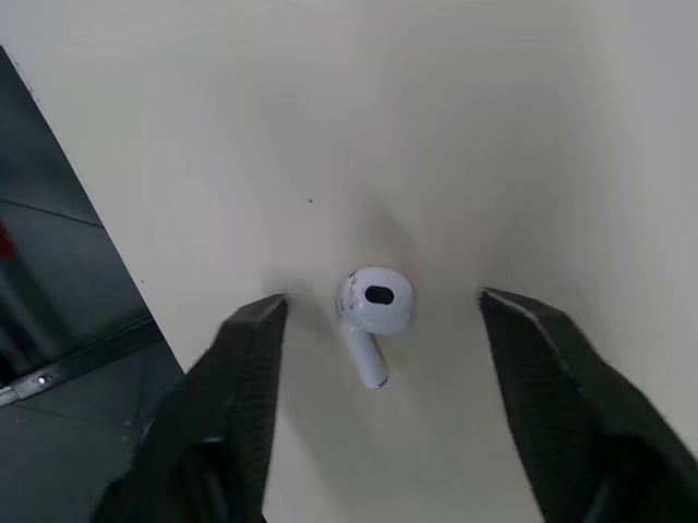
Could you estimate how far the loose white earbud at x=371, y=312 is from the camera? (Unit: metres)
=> 0.099
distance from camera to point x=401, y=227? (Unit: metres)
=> 0.100
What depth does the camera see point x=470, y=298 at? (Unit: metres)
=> 0.105
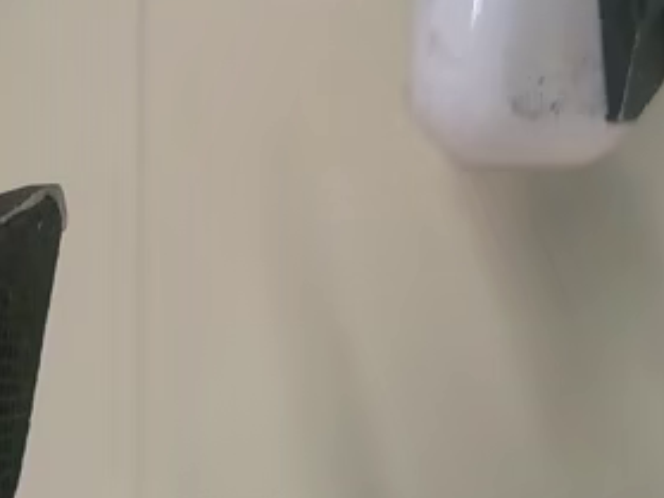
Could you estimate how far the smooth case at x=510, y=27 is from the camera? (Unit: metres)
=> 0.145
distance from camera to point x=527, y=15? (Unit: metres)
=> 0.146
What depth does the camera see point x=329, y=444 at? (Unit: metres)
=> 0.247
